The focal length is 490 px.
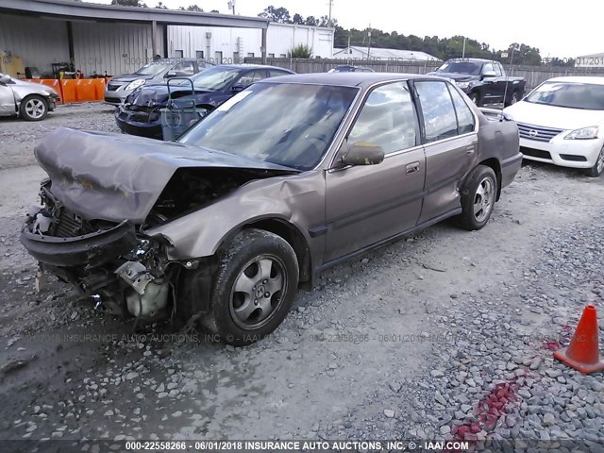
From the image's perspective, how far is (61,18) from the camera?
2123cm

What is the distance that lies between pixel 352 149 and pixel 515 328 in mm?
1828

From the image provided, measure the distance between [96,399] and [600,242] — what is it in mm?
5375

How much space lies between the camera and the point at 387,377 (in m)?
3.11

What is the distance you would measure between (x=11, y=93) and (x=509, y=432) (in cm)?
1411

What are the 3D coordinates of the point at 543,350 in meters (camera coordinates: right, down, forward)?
(1.68, 0.86, 3.43)

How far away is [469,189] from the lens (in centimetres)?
525

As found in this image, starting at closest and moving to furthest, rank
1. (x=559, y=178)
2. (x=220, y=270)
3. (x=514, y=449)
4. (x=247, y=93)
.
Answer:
(x=514, y=449), (x=220, y=270), (x=247, y=93), (x=559, y=178)

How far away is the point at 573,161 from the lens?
865 cm

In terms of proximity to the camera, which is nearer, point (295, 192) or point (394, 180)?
point (295, 192)

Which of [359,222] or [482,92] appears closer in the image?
[359,222]

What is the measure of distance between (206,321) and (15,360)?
1.24m

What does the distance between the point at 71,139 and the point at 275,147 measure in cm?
148

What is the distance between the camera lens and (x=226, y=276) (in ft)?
9.94

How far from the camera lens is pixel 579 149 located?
8.52 m

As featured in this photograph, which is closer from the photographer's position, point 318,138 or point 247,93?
point 318,138

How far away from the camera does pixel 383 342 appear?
350cm

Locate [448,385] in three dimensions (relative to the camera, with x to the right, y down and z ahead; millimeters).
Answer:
(908, 984, 3043)

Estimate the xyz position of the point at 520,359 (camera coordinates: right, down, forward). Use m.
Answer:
(1.47, 0.90, 3.32)

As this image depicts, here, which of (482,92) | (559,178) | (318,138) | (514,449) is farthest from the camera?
(482,92)

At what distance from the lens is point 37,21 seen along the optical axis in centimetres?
2275

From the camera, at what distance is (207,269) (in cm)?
299

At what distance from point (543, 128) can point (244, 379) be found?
800 cm
